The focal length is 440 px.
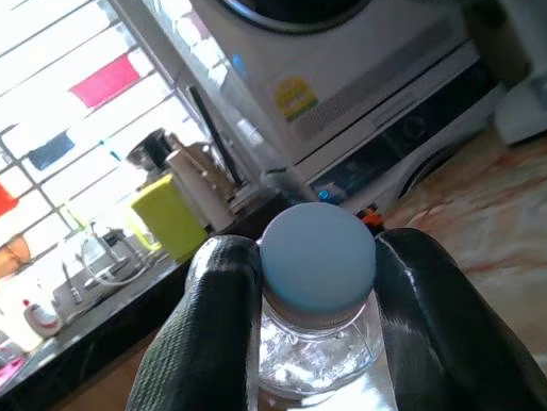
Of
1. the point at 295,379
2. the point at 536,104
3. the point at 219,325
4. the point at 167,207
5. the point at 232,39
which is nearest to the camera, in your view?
the point at 219,325

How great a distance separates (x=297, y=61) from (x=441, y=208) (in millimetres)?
441

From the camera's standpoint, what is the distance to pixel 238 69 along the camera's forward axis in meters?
0.898

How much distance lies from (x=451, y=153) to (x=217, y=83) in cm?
57.1

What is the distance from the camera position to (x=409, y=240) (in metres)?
0.093

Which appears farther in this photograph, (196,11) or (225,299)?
(196,11)

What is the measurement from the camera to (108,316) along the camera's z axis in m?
1.037

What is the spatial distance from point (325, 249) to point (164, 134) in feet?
3.882

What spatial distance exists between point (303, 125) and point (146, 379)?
0.886 meters

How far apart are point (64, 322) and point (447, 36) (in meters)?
1.291

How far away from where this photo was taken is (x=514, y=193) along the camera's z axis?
1.805 ft

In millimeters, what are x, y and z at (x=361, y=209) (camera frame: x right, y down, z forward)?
(189, 8, 938)

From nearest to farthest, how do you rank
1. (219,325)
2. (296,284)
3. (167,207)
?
(219,325) < (296,284) < (167,207)

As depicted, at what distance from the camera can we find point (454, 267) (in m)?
0.082

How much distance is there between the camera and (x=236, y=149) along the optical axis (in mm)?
1196

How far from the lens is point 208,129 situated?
1064 mm

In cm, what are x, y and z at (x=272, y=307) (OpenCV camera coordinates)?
(0.0, 2.4, 10.2)

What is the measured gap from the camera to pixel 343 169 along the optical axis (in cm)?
94.0

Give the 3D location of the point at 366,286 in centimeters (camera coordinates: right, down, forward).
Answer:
(2.0, 1.8, 9.4)

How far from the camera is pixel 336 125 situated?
931 millimetres

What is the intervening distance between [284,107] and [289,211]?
83.6cm

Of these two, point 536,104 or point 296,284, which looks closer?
point 296,284

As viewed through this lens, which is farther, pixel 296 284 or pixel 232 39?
pixel 232 39
